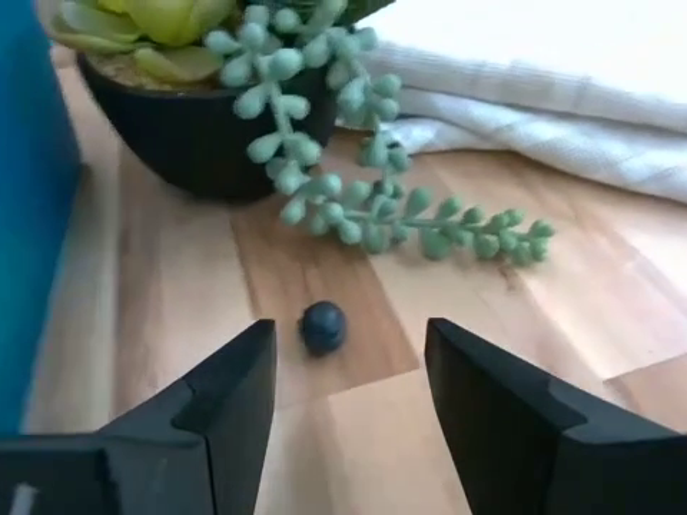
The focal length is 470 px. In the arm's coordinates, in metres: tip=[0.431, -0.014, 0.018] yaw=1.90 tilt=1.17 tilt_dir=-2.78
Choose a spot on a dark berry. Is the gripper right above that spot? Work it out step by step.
Dark berry: at (324, 325)
Going straight down, the gripper lands at: (360, 399)
Offset right in the picture: about -0.010 m
Offset up in the picture: about 0.017 m
Picture right, in the arm's axes = (cos(yaw), sin(yaw)) = (cos(1.90), sin(1.90)) = (-0.323, 0.946)
Picture up, in the arm's axes = (-sin(yaw), cos(yaw)) = (-0.946, -0.323)
Move = offset right * picture right + offset up * picture up = -0.010 * (-0.323, 0.946) + 0.017 * (-0.946, -0.323) = (-0.013, -0.015) m
Target = tip + move = (0.431, -0.014) + (-0.013, -0.015) = (0.418, -0.029) m
Length of the move = sqrt((-0.013)^2 + (-0.015)^2) = 0.01985 m
Lined up (within 0.02 m)? 0.01985 < 0.02, so yes
